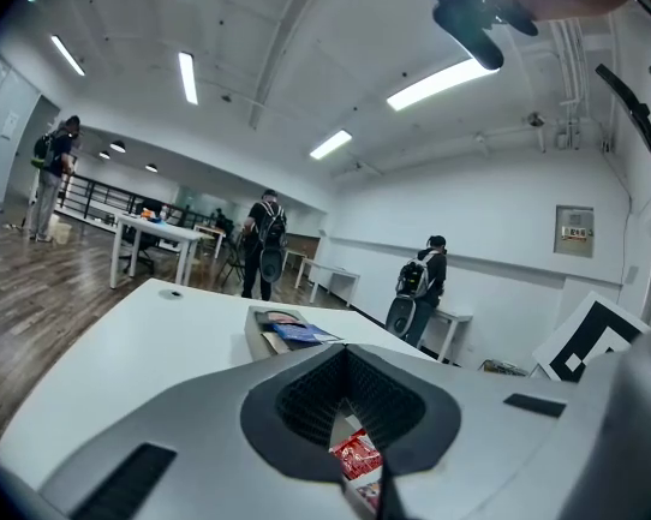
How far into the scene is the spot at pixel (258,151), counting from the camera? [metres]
3.830 m

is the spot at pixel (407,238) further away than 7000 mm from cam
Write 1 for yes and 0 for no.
0

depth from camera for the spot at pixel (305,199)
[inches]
180.7 in

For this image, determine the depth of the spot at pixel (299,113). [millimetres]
2905 mm

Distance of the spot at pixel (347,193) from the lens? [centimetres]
466.3 cm

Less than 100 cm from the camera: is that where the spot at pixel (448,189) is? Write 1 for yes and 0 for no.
0

